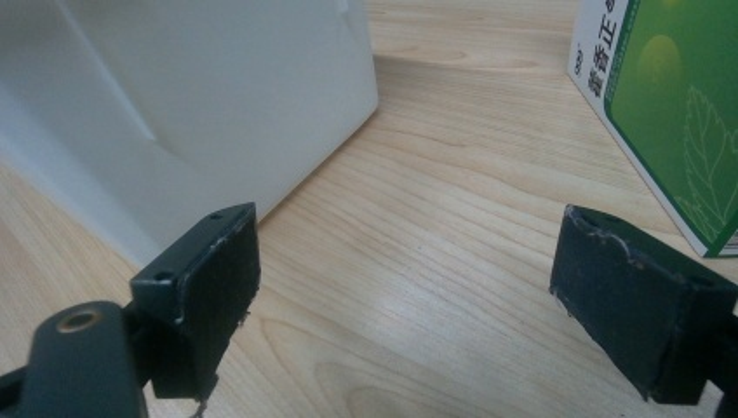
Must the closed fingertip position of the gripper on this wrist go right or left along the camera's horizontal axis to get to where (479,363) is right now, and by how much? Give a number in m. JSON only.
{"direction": "right", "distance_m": 0.027}

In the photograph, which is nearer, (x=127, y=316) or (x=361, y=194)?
(x=127, y=316)

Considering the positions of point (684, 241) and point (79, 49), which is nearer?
point (79, 49)

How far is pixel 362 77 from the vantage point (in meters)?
0.206

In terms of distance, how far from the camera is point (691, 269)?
6.3 cm

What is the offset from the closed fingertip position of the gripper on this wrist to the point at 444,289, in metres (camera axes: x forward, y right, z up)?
(0.030, 0.020, -0.024)

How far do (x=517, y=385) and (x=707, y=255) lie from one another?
8.3 cm

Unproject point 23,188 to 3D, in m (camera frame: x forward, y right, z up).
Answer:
(0.249, -0.229, 0.013)

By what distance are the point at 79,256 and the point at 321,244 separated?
13.0 centimetres

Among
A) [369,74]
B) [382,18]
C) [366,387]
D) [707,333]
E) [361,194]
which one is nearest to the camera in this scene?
[707,333]

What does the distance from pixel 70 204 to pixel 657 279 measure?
0.157 m

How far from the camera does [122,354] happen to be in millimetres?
51

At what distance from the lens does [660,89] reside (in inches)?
5.55

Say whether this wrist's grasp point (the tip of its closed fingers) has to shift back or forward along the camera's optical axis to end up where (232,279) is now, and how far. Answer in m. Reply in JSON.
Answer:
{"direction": "back", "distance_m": 0.034}

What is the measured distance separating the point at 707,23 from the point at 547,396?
12.4 centimetres

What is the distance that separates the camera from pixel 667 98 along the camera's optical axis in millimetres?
138

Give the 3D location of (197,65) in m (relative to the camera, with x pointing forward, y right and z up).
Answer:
(0.129, -0.059, 0.049)

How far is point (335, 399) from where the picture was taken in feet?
0.400

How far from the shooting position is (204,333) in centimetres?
6.7

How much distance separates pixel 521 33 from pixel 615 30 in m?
0.121

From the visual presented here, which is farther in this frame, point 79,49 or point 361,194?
point 361,194

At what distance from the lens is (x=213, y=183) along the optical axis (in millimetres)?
151

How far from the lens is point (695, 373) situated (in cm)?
6.3

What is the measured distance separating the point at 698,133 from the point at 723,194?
0.021m

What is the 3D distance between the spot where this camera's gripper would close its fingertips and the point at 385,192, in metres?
0.075

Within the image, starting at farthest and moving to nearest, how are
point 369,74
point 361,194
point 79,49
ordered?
point 369,74, point 361,194, point 79,49

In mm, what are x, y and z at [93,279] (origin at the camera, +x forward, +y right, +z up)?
(179, -132, -34)
